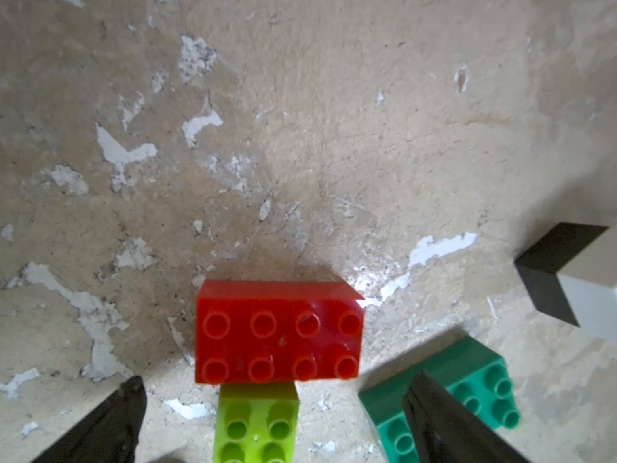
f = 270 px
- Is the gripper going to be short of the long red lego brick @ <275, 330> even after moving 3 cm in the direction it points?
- nope
